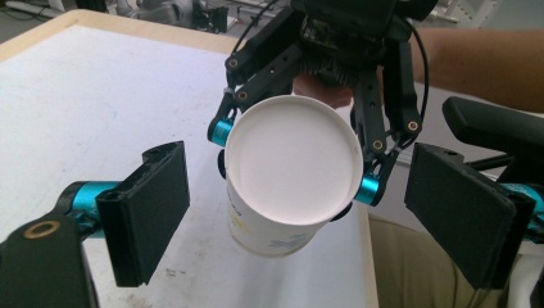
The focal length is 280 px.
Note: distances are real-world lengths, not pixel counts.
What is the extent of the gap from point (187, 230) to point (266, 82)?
16.1cm

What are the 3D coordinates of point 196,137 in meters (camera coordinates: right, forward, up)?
(-0.091, 0.338, 0.019)

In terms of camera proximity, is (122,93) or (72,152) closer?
(72,152)

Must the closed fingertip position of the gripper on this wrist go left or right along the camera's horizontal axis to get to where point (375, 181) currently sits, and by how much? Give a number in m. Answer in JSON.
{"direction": "right", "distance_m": 0.046}

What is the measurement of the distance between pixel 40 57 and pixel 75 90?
108 mm

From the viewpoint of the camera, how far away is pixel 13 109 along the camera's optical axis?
0.327m

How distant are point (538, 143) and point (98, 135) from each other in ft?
1.741

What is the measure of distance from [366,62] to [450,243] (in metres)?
0.110

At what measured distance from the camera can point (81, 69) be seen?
401mm

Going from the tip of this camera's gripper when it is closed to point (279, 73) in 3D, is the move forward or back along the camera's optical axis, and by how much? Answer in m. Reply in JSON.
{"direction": "forward", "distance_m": 0.051}

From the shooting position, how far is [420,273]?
35.5 centimetres

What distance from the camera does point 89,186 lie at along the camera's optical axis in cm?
7.6

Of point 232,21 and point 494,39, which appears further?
point 232,21

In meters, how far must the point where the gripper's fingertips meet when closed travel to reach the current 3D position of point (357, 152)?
0.028

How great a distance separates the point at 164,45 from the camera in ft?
1.595

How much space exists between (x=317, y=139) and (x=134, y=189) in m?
0.075

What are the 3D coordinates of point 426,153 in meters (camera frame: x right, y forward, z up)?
(0.052, 0.092, 0.000)

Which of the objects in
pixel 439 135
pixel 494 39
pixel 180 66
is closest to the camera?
pixel 494 39

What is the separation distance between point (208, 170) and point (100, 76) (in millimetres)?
236

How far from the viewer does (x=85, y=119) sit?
33.2 cm

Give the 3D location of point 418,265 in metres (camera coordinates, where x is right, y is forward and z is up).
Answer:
(0.193, 0.364, -0.146)

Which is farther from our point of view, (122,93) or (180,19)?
(180,19)

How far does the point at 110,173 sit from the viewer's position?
0.284m

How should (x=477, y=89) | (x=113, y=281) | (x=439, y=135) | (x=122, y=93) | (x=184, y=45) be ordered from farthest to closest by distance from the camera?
(x=439, y=135), (x=184, y=45), (x=122, y=93), (x=477, y=89), (x=113, y=281)

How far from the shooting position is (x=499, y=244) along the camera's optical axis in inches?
2.69

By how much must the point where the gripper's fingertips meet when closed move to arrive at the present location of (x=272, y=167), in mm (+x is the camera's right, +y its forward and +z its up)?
(-9, 1, 2)

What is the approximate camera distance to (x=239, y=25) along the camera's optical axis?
2.130 meters
